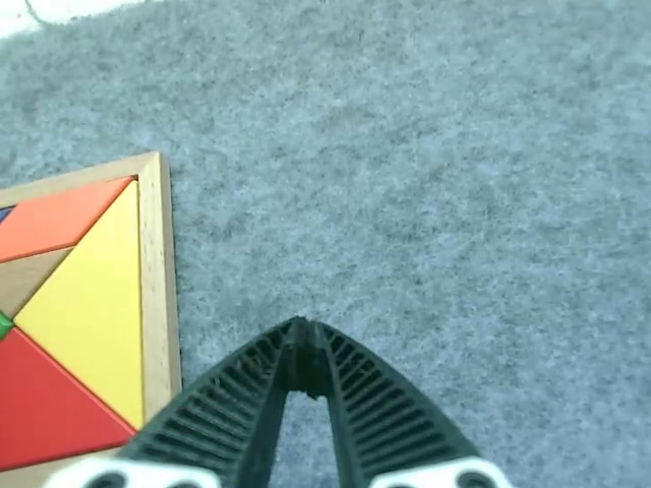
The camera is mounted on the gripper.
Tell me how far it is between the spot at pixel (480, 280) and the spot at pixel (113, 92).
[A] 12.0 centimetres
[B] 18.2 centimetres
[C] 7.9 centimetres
B
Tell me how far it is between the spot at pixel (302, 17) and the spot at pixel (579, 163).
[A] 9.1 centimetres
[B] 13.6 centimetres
B
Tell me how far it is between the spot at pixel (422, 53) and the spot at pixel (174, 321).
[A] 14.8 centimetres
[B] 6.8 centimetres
A
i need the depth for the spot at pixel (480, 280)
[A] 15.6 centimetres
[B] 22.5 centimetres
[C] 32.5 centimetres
A
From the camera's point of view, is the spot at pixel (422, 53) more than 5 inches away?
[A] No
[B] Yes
B
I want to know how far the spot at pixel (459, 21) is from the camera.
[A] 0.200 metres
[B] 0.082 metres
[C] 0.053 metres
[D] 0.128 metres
A
